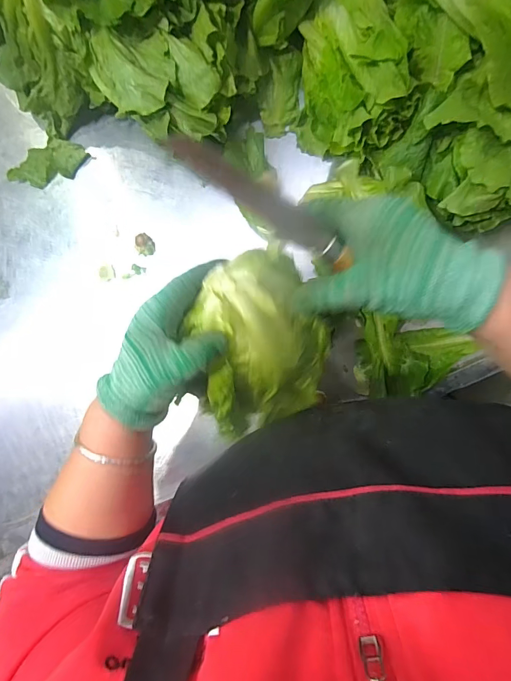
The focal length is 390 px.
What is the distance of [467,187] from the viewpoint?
0.341 metres

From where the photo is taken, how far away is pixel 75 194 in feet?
1.634

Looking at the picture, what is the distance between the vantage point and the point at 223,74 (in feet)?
1.273

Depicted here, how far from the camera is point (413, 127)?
1.202ft

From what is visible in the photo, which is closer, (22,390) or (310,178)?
(310,178)

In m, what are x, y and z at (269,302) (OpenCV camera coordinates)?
(0.010, -0.027, 0.273)

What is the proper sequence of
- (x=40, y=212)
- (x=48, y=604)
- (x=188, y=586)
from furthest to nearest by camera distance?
(x=40, y=212), (x=48, y=604), (x=188, y=586)

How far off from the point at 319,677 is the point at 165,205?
471mm

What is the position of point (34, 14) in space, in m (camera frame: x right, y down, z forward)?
(-0.216, -0.319, 0.378)

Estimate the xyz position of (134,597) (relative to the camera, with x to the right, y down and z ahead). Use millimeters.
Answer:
(-64, 137, 206)

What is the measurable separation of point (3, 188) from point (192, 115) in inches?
11.76

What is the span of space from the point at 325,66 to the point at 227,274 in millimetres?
272

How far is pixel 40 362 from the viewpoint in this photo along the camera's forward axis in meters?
0.508

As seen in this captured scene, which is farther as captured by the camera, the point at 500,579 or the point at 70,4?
the point at 70,4

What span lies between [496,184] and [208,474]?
1.112ft

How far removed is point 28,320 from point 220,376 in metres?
0.367

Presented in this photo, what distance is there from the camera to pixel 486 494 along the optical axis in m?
0.194

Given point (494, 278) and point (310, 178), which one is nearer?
point (494, 278)

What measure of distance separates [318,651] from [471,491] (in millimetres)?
106

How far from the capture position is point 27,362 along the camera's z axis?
0.512 meters

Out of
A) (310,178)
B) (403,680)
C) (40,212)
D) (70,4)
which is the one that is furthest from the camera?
(40,212)

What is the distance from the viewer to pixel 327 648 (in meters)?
0.172

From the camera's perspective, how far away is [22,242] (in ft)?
1.687
